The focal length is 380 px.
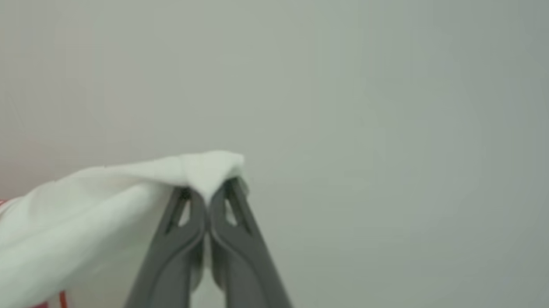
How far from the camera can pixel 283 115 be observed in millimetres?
319

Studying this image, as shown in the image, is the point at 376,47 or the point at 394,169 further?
the point at 394,169

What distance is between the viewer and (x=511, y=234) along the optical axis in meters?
0.391

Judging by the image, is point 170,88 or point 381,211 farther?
point 381,211

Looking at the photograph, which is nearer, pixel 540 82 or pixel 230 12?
pixel 230 12

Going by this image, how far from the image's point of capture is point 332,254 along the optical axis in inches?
14.45

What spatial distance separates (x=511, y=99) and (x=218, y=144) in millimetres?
247

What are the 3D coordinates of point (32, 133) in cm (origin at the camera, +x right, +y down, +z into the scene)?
(-20.1, -1.8, 28.7)

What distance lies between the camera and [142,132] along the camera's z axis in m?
0.303

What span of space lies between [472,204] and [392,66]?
150 millimetres

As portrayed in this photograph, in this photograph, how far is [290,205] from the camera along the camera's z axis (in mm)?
344

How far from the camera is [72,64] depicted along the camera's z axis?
27.7cm

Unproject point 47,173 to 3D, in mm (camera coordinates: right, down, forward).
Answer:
(-195, 17, 299)

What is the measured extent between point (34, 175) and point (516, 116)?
0.415 metres

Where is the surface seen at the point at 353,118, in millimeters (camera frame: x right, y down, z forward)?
(63, -29, 330)

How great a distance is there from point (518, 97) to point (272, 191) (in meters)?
0.219

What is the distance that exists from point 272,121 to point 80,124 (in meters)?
0.160

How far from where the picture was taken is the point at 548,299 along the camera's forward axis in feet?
1.392

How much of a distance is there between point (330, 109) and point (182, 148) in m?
0.126

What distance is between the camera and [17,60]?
0.880ft

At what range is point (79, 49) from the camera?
0.901 ft
